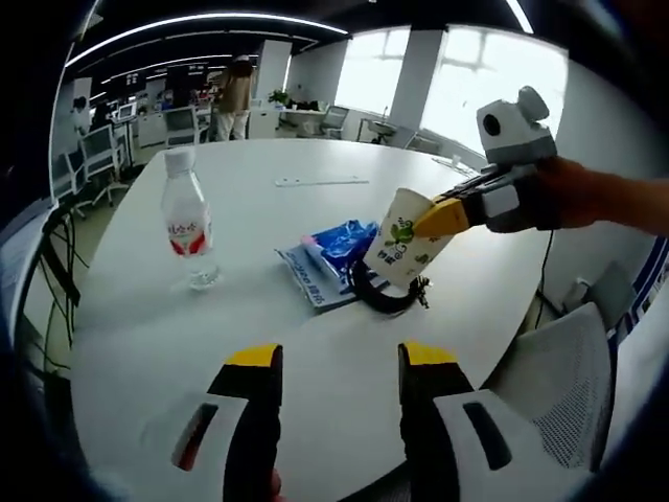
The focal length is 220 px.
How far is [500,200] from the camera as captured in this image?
13.8 cm

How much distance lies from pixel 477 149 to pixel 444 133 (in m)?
0.50

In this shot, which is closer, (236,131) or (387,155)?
(387,155)

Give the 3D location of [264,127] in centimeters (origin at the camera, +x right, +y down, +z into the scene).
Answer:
(-107.8, -171.9, 264.4)

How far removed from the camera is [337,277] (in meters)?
0.28

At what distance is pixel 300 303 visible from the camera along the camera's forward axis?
26.6cm

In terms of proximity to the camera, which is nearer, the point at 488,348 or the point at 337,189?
the point at 488,348

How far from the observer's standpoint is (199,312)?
21.9 cm

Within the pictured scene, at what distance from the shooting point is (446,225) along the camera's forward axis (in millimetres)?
162

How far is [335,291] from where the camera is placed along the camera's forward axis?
0.936ft

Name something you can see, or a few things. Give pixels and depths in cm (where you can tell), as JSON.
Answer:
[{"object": "coiled black cable", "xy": [379, 296]}, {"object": "blue tissue pack", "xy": [343, 243], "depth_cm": 33.3}, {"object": "white table", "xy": [314, 345], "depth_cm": 22.5}, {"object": "flat printed packet", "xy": [314, 277], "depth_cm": 28.9}, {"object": "paper cup", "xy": [410, 249], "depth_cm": 18.6}, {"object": "clear water bottle", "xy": [187, 220]}]

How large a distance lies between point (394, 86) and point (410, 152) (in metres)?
2.46

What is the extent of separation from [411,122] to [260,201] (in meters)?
2.99

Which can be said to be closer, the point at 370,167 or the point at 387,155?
the point at 370,167

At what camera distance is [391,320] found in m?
0.27

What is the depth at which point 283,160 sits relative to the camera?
700 mm

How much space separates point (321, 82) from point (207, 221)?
5704 millimetres

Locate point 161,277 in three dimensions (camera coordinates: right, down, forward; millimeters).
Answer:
(-258, 41, 237)
